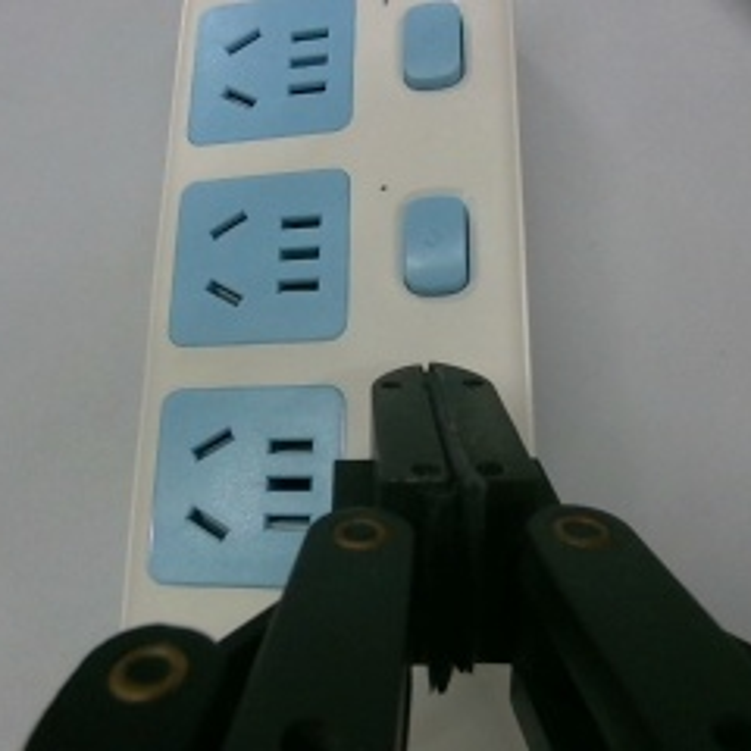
the blue switch at pixel (433, 239) measured width (centimetres): 1.1
